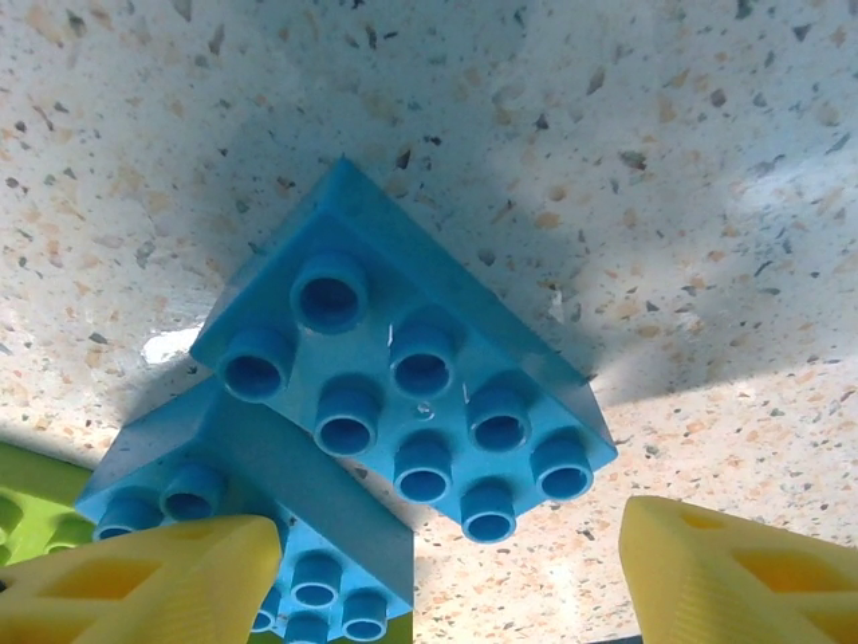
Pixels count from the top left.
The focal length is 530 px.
Side of the green brick seen at (27,523) with respect to the end effector: left or right?
=> left
Robot, how far forward along the gripper's pointing direction is the green brick seen at (27,523) from your fingertips, in inches?
=> about 0.4 inches
State the up/down offset of the green brick seen at (27,523) from the gripper's pointing line in the gripper's own frame. Answer in inches.
=> 0.5 inches down
